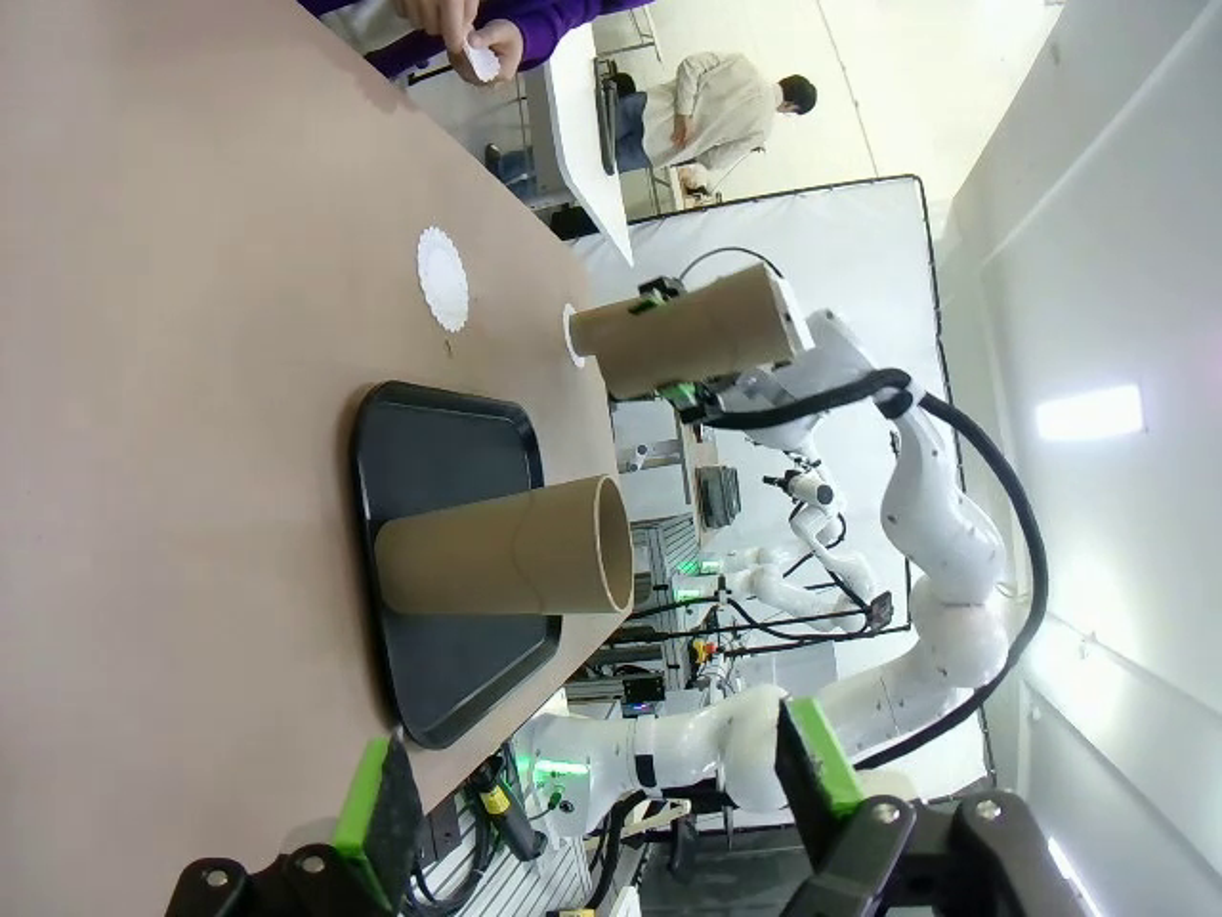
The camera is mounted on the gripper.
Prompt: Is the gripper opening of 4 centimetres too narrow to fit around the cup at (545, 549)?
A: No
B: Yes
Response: B

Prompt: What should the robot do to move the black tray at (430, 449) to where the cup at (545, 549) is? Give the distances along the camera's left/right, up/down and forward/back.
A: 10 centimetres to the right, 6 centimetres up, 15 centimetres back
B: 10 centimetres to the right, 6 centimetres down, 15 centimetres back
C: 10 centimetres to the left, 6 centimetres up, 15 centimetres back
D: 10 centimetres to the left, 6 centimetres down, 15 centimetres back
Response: B

